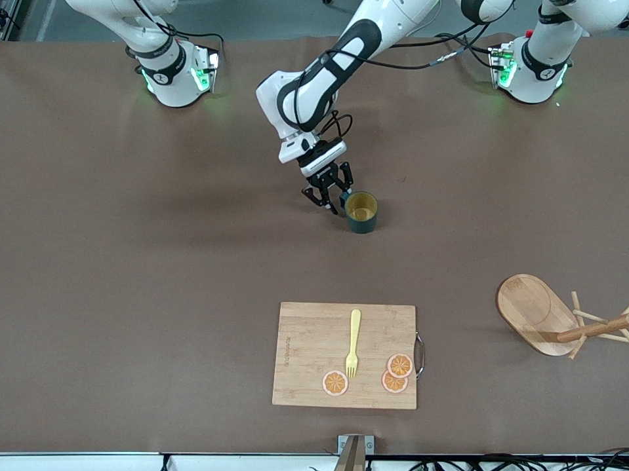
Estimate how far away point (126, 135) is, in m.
1.256
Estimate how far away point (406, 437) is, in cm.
96.2
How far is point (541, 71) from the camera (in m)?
1.163
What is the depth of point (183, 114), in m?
1.289
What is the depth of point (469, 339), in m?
1.039
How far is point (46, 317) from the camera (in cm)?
107.5
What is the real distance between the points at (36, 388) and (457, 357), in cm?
99.3
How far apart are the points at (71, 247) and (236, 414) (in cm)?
62.6
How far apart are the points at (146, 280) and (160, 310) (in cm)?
9.3
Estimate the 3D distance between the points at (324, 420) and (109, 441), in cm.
48.4
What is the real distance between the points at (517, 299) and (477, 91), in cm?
63.8
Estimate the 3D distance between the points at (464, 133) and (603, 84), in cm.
46.6
